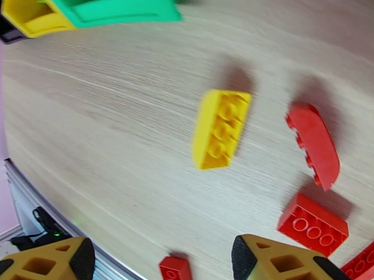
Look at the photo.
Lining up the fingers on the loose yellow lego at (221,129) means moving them 4.4 centimetres to the right and 0.7 centimetres up.
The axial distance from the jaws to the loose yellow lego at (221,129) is 9.8 centimetres.
